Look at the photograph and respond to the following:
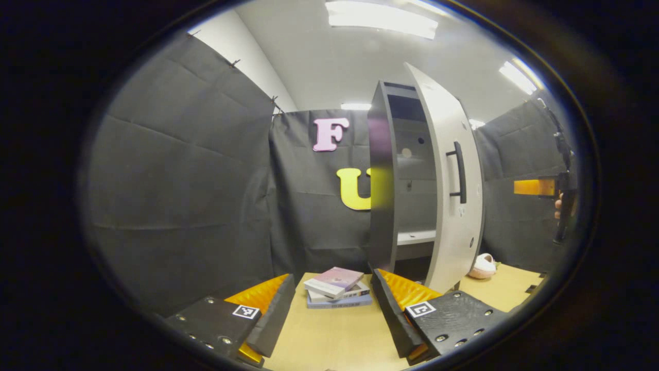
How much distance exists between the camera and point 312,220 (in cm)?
102.7

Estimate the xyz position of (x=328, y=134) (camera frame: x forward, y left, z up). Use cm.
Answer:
(123.7, 0.6, 46.5)

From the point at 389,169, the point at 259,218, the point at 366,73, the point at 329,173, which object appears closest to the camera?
the point at 389,169

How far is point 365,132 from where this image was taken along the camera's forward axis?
1217 millimetres

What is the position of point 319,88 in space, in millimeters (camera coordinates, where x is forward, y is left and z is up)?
(2393, 158, 1949)

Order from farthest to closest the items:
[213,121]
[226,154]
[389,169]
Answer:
1. [226,154]
2. [213,121]
3. [389,169]

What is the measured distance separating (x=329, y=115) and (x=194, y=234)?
4.431 feet

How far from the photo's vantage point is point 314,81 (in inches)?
86.64

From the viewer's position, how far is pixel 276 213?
1.04m

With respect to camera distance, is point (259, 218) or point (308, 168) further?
point (308, 168)

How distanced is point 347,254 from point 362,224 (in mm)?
244

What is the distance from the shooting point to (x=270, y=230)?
1018 mm

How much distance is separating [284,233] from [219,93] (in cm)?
107.4

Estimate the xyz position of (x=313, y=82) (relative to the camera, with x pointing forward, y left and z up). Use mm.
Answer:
(2219, 254, 1981)

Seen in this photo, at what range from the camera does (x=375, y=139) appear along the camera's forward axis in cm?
65.9

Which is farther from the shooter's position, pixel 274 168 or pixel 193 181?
pixel 274 168

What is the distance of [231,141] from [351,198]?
0.84 m

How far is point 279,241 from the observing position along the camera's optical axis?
39.55 inches

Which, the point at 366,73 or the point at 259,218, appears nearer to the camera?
the point at 259,218

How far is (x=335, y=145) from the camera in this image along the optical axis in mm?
1201

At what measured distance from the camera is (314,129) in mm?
1239

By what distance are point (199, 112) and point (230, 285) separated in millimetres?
997

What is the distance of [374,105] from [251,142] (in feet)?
2.61
